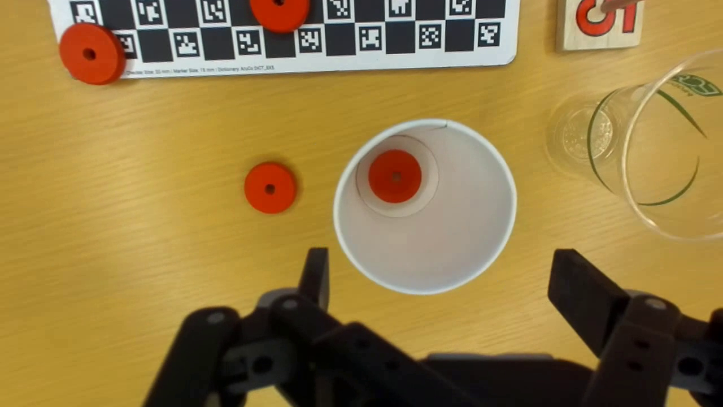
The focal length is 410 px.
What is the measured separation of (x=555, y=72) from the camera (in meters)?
0.294

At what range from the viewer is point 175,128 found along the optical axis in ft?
0.949

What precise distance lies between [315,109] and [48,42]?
178 mm

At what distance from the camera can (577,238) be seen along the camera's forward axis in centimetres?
32.6

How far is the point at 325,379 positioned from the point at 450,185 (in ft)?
0.659

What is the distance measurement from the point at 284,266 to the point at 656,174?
285 millimetres

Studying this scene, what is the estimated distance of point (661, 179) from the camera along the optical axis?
307 mm

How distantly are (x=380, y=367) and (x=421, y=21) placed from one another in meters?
0.247

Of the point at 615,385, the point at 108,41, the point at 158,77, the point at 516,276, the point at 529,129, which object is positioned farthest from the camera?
the point at 516,276

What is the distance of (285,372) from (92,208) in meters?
0.257

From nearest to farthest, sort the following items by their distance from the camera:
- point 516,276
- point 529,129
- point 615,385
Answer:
1. point 615,385
2. point 529,129
3. point 516,276

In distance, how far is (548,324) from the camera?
0.343 meters

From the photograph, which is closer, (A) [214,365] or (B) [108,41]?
(A) [214,365]

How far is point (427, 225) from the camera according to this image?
0.277 meters

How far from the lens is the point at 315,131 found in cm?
29.5

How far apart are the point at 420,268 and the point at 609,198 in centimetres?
18.5

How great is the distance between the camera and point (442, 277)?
218 millimetres

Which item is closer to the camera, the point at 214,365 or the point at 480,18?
the point at 214,365

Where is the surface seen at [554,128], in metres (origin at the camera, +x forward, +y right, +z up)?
(0.301, 0.139, 0.057)

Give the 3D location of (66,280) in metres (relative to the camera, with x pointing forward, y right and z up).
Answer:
(0.312, -0.222, -0.056)

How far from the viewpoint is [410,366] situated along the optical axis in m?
0.085

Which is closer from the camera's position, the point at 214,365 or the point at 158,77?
the point at 214,365

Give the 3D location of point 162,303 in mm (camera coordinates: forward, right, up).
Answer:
(321, -155, -75)
